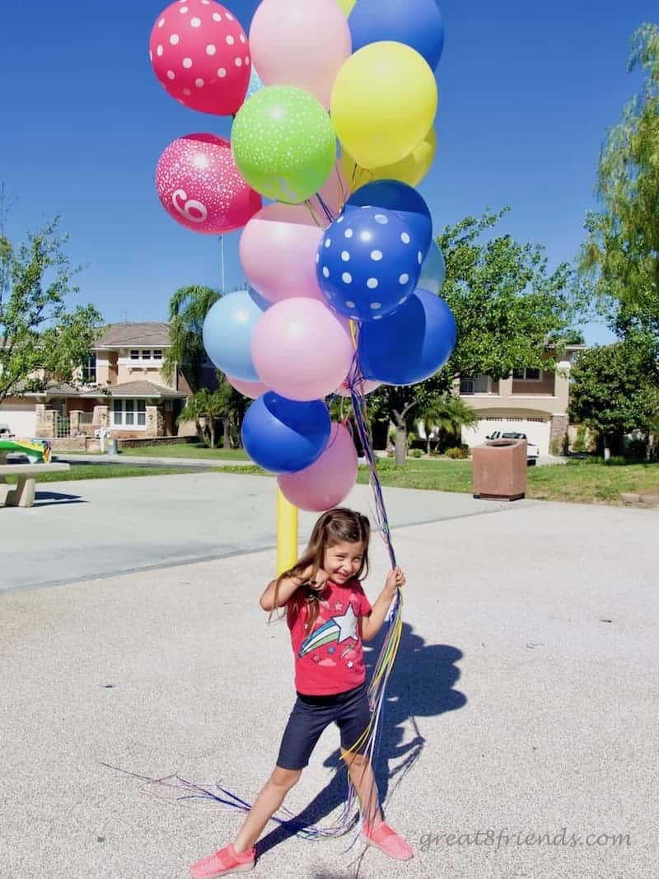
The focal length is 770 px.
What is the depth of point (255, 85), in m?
3.771
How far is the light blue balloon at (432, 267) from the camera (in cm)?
370.3
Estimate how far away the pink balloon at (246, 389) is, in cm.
390.8
